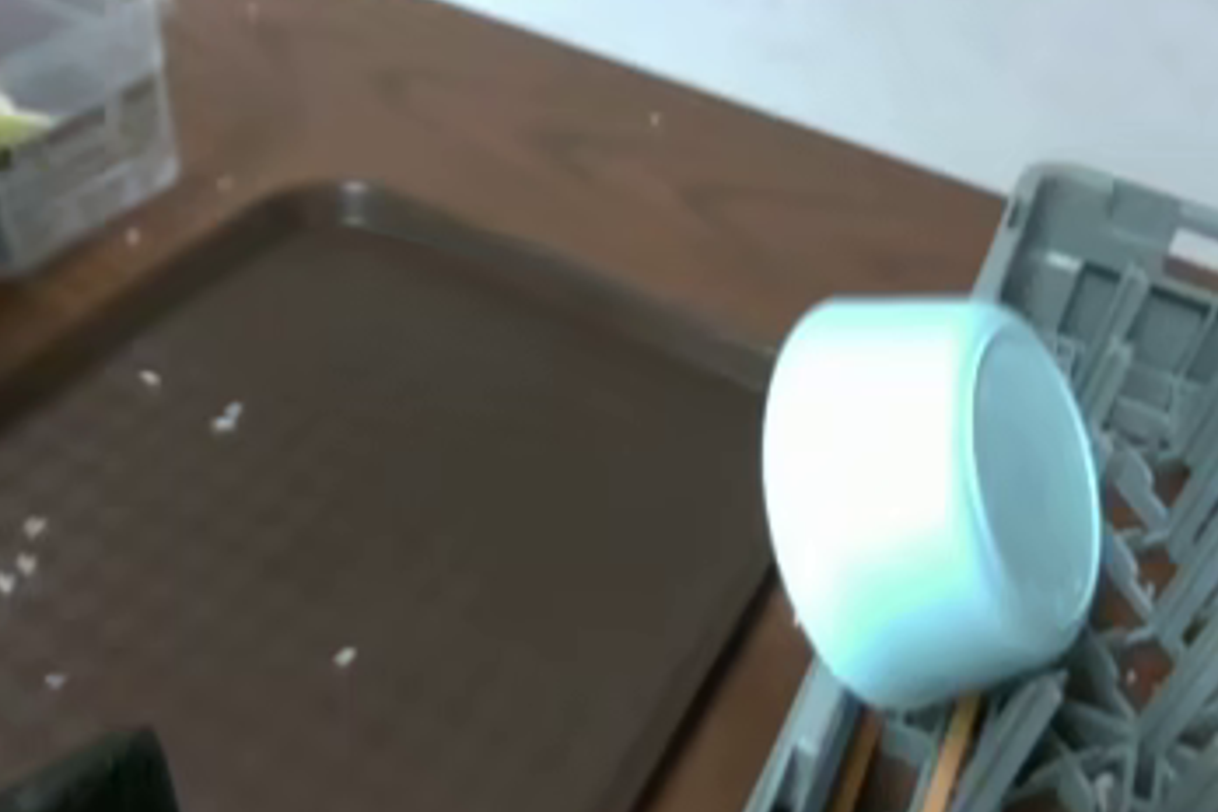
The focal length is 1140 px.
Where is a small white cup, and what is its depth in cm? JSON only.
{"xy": [929, 460], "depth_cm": 27.2}
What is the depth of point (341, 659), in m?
0.380
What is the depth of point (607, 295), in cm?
52.6
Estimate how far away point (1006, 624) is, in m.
0.278
